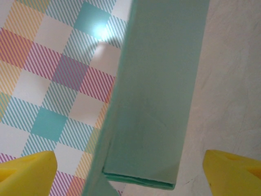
### distance camera the surface at (88, 133)
51.8 centimeters.

### How much is the distance from the surface at (88, 133) to the surface at (7, 14)?
42.5 centimeters.

### From where this photo was taken, how far away is the surface at (242, 51)?
26.0 centimeters.

### Please report the distance between the lens and the surface at (7, 105).
48.0 centimeters.

### Is the surface at (7, 14) less than 100 centimeters away from where the picture was taken? True or false?
True.

### depth from camera for the surface at (37, 127)
49.6 centimeters.

### From the camera, how far is the surface at (251, 32)?
25.9 centimeters.

### Tell me the distance from the camera to the surface at (80, 49).
49.5 centimeters.

